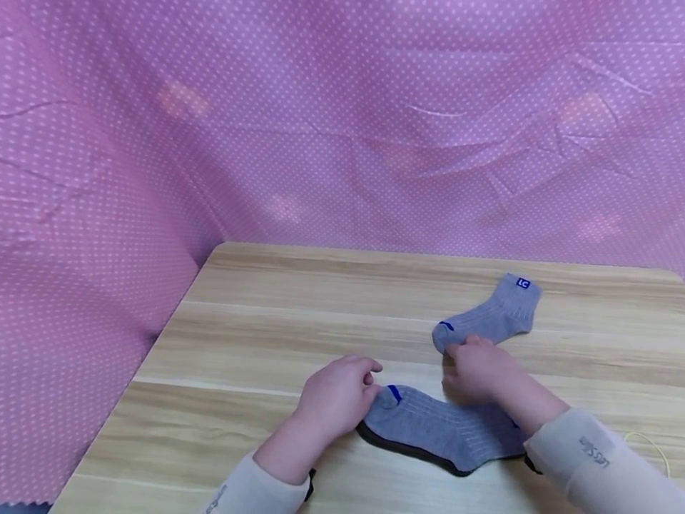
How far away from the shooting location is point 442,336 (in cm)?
59.3

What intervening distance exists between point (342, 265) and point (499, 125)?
0.422 meters

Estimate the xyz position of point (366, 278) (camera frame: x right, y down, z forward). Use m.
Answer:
(0.050, 0.049, 0.711)

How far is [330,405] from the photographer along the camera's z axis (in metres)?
0.400

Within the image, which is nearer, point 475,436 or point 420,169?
point 475,436

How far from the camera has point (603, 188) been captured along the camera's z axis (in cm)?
54.2

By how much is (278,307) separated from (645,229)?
72.1cm

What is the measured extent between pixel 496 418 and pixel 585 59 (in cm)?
56.4

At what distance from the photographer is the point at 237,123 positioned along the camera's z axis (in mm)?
575

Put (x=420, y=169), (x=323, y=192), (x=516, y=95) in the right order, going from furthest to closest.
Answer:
(x=323, y=192) > (x=420, y=169) > (x=516, y=95)

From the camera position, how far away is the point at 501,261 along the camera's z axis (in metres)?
0.708

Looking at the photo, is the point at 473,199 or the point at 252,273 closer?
the point at 473,199

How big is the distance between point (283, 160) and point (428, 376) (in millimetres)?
484

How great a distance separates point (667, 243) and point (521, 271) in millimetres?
274

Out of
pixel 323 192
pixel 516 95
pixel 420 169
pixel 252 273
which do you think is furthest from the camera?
pixel 252 273

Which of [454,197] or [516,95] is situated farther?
[454,197]

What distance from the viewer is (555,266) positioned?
680 millimetres

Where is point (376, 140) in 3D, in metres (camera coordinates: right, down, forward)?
(0.057, -0.212, 0.563)

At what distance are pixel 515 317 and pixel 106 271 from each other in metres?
0.665

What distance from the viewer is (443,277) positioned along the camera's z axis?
0.689 m

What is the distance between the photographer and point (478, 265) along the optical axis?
2.318 feet

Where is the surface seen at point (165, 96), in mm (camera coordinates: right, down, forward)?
(-258, -263, 548)

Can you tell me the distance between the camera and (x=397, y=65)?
443 millimetres
